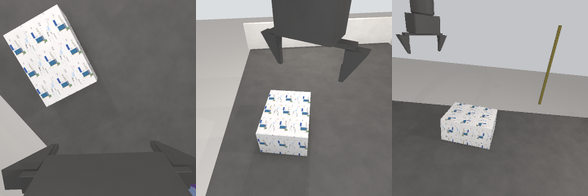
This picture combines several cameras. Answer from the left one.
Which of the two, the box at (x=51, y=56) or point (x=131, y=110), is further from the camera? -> point (x=131, y=110)
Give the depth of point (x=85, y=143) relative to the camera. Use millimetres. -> 510 mm
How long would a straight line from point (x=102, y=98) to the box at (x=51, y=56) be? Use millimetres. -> 193 mm
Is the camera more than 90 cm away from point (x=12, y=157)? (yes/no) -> yes
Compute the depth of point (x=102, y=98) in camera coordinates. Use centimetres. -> 48 cm
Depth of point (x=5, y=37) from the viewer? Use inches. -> 14 in
